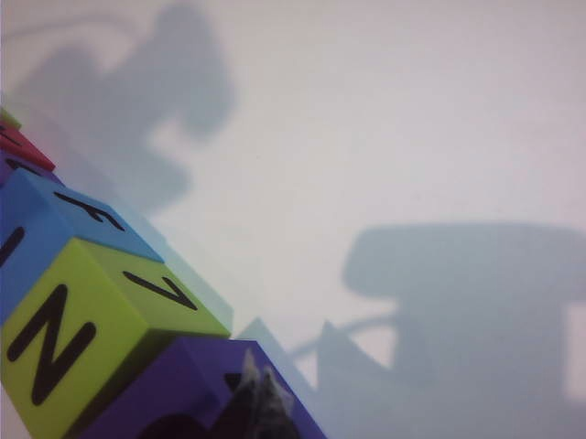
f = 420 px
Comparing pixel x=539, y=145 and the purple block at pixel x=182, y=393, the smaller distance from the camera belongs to the purple block at pixel x=182, y=393.
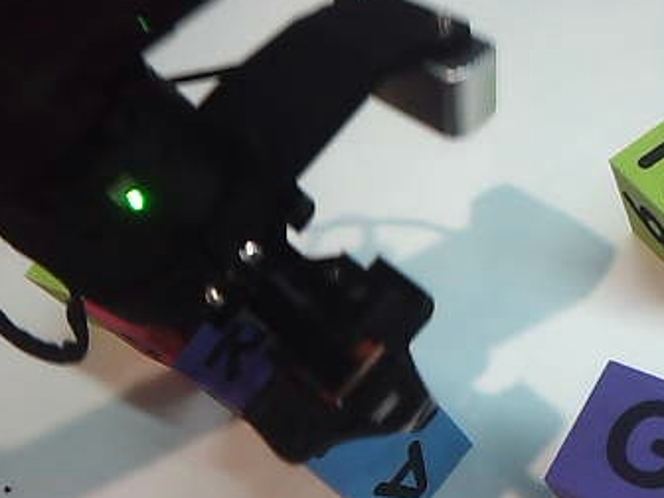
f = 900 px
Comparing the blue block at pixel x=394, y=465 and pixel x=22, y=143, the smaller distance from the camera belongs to pixel x=22, y=143.
